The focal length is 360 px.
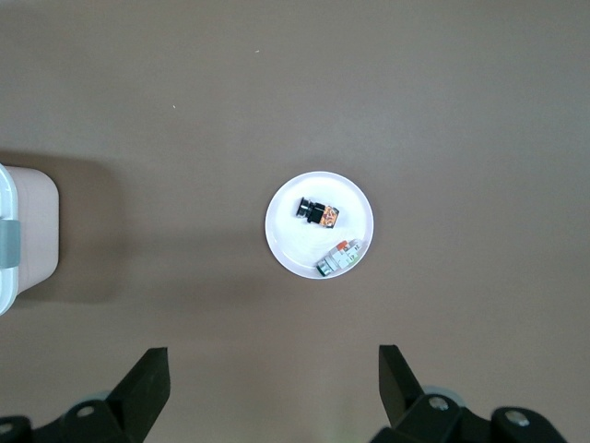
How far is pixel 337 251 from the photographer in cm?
62.1

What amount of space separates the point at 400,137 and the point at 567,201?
32.0cm

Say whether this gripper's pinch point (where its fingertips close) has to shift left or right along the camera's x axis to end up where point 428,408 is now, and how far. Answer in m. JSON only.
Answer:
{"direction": "right", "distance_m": 0.049}

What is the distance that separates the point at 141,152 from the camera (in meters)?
0.615

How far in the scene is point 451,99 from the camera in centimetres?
60.5

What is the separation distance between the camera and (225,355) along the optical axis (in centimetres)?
65.7

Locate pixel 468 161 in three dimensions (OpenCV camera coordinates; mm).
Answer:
(298, -108, 617)

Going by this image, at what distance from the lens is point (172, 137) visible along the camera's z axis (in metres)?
0.612

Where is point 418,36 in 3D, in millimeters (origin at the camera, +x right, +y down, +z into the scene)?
(204, -313, 594)

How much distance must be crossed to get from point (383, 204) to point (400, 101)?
178 millimetres

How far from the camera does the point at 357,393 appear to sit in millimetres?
667

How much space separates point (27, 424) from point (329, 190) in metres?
0.545

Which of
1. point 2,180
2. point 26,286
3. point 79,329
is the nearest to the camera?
point 2,180

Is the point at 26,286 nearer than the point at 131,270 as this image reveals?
Yes

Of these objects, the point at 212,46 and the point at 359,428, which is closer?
the point at 212,46

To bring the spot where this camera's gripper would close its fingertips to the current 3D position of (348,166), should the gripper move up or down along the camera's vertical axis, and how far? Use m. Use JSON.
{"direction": "up", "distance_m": 0.157}

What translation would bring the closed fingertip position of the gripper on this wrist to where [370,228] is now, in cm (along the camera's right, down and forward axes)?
(13.7, -5.0, 45.5)

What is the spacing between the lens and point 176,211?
0.627 meters

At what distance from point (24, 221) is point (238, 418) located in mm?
495

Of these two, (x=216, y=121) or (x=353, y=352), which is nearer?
(x=216, y=121)

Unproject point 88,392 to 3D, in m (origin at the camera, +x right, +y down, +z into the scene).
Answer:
(-0.392, 0.319, 0.665)

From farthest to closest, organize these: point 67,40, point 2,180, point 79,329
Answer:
point 79,329 → point 67,40 → point 2,180

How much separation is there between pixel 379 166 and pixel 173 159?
14.03 inches

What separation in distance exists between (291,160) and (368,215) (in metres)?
0.163

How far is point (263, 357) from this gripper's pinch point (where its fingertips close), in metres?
0.531

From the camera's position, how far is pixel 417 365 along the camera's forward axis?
660mm

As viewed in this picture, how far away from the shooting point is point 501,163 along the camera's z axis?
2.027 ft
